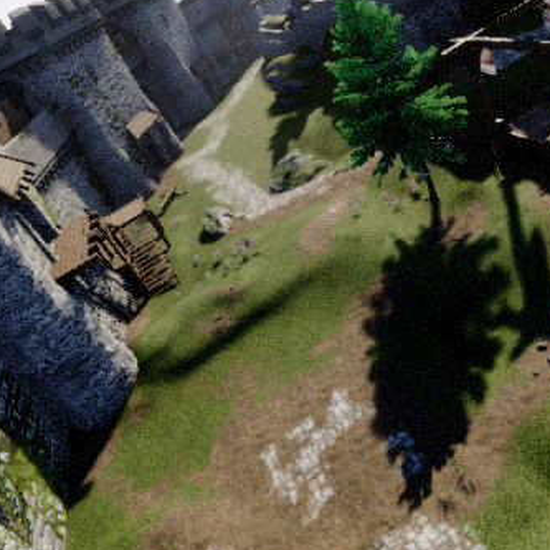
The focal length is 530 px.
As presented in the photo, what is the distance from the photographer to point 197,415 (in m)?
22.7

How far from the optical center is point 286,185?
3519 centimetres

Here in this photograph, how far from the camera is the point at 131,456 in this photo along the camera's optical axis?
22403 mm

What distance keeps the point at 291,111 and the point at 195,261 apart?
21687 millimetres

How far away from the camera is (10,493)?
18.8 meters

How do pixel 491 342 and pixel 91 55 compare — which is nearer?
pixel 491 342

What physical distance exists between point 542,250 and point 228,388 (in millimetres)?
13565

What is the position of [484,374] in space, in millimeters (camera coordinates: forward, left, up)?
(17055, -6724, -3050)

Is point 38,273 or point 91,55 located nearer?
point 38,273

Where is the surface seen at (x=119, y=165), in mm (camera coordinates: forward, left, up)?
(44744, 13039, 9467)

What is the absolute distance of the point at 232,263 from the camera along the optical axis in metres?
29.5

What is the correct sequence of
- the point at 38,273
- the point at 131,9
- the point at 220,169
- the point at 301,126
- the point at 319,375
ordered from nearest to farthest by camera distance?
the point at 319,375
the point at 38,273
the point at 301,126
the point at 220,169
the point at 131,9

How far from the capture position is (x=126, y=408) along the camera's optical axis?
24078 mm

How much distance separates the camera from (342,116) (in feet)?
124

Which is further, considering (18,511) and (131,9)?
(131,9)

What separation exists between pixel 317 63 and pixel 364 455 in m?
39.5

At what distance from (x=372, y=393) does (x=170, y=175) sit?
35.6 m

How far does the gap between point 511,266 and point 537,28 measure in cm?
1865

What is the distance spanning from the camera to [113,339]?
24.9 metres

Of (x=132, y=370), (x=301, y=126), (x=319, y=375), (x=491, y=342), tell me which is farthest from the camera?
(x=301, y=126)

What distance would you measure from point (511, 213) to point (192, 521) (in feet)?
52.2

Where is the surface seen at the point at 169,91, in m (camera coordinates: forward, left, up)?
(61.08, 12.46, 21.96)

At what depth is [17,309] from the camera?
21817mm
